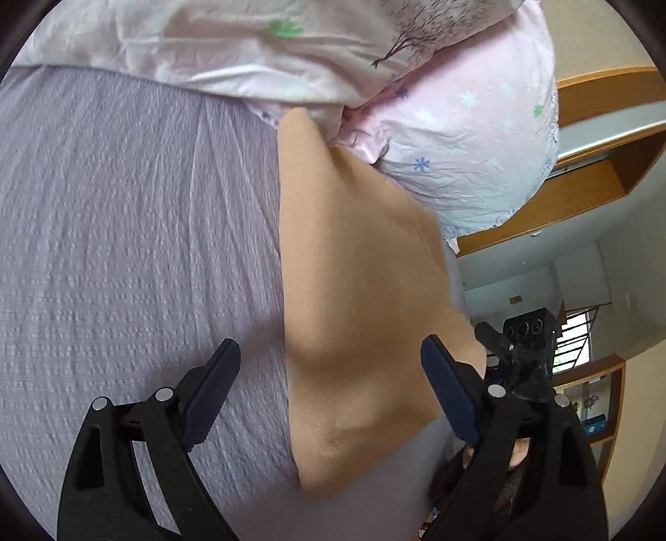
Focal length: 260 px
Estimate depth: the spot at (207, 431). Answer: 68 millimetres.
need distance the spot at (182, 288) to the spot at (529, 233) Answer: 1858 millimetres.
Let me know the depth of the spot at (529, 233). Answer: 1317 millimetres.
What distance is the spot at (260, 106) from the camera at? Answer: 161 millimetres.
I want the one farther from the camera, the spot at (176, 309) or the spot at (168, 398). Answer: The spot at (176, 309).
